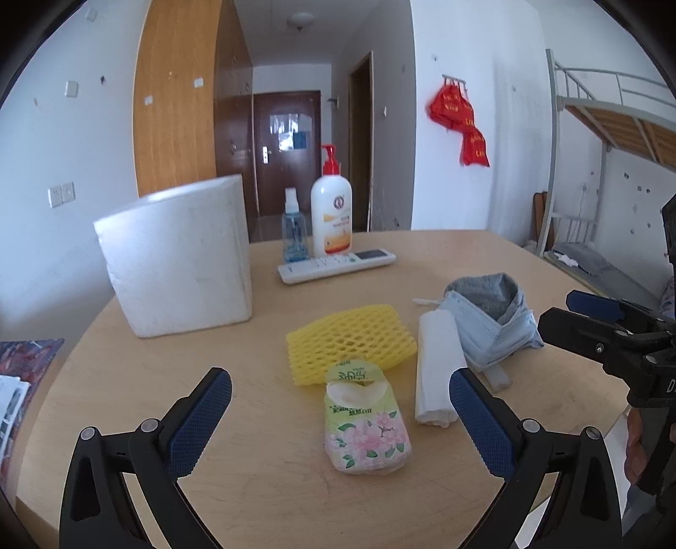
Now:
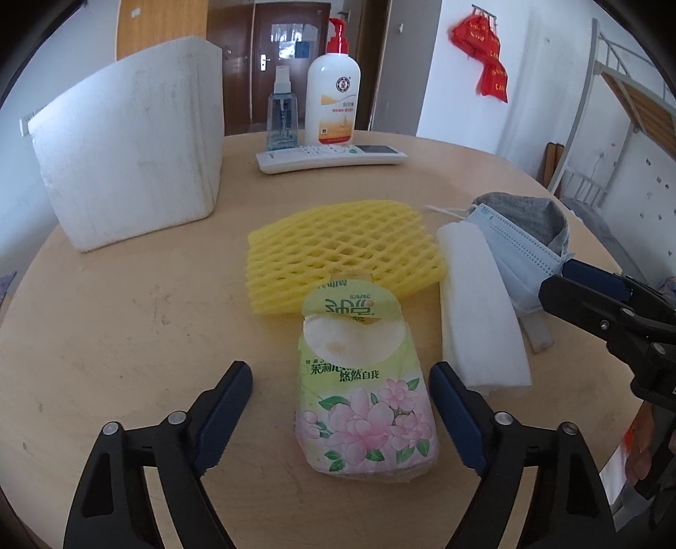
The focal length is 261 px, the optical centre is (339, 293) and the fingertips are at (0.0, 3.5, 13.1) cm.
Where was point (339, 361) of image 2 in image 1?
[348, 404]
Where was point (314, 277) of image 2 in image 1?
[330, 361]
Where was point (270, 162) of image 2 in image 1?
[289, 275]
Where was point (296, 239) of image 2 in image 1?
[318, 338]
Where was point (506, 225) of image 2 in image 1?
[468, 305]
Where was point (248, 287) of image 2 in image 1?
[291, 368]
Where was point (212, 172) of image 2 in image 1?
[249, 285]
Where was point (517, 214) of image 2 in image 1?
[479, 291]
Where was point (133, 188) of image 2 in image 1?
[192, 296]
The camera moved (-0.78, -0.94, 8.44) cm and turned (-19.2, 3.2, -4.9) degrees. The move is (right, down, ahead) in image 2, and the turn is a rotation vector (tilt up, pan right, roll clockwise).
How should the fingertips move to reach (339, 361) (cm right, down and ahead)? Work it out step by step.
In image 1: (348, 404)
Lens distortion: too large to triangulate
Estimated depth ≈ 10.3 cm
Right of the camera = (x − centre x) × depth / focal length = (339 − 339) × 10.3 / 261 = 0.0 cm
Down from the camera = (y − centre y) × depth / focal length = (361 − 293) × 10.3 / 261 = 2.7 cm
From the fingertips = (right, down, depth) − fingertips = (0.0, 2.7, 10.3) − (0.0, 3.5, 13.1) = (0.0, -0.8, -2.8) cm
Would closing now pinch that exact spot? maybe
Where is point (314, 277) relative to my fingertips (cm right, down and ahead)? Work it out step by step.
In image 1: (330, 361)
Lens distortion: small
With the camera's turn undone = (330, 361) rotated by (19.2, -3.2, 4.9) degrees = (314, 271)
Disparity in y = 271 − 277 = -6 px, too small to triangulate
Estimated depth ≈ 12.6 cm
Right of the camera = (x − centre x) × depth / focal length = (314 − 339) × 12.6 / 261 = -1.2 cm
Down from the camera = (y − centre y) × depth / focal length = (277 − 293) × 12.6 / 261 = -0.8 cm
From the fingertips = (right, down, depth) − fingertips = (-1.2, -0.8, 12.6) − (0.0, 3.5, 13.1) = (-1.2, -4.3, -0.5) cm
Would closing now pinch that exact spot? no
